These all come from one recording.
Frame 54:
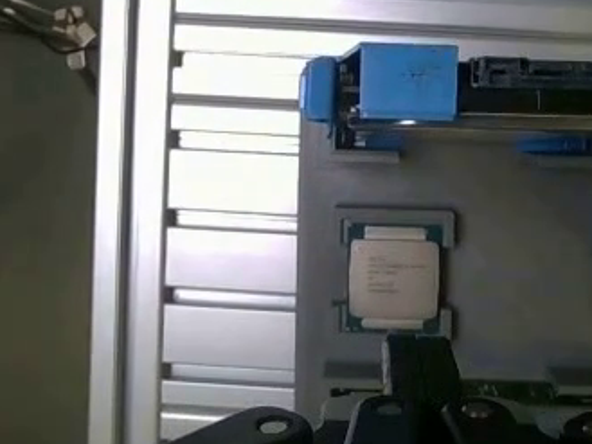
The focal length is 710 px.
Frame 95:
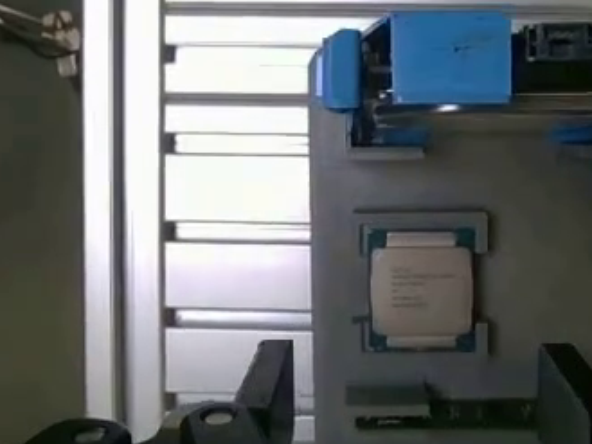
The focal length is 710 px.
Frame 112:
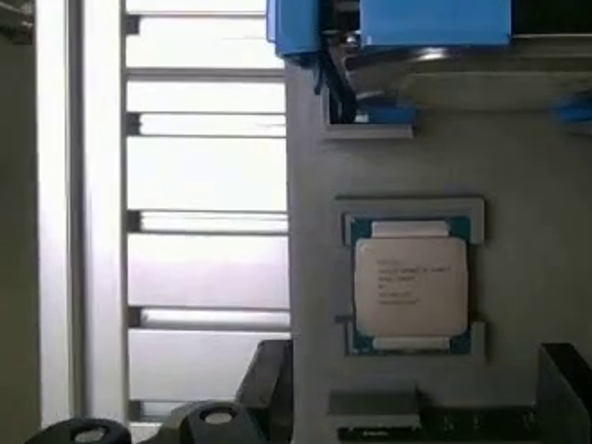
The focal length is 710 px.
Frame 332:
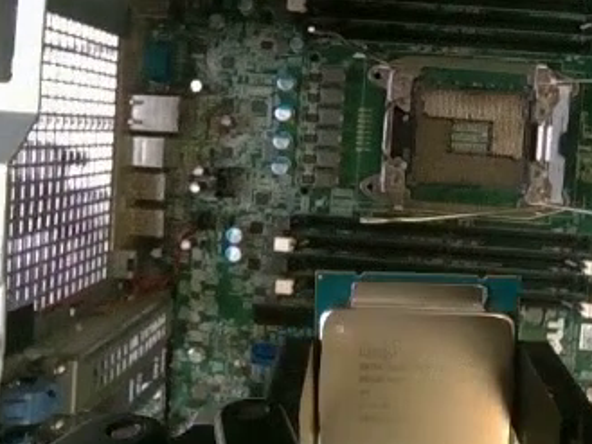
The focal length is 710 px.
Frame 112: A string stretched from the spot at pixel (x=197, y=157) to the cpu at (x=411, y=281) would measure 9.9 cm.
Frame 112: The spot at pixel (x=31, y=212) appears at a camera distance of 116.2 cm.
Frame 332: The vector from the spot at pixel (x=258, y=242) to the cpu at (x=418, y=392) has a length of 23.3 cm.
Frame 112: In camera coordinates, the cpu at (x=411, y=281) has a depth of 26.5 cm.
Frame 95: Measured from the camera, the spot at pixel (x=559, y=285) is 30.2 cm away.
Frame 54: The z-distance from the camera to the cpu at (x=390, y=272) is 33.3 cm.
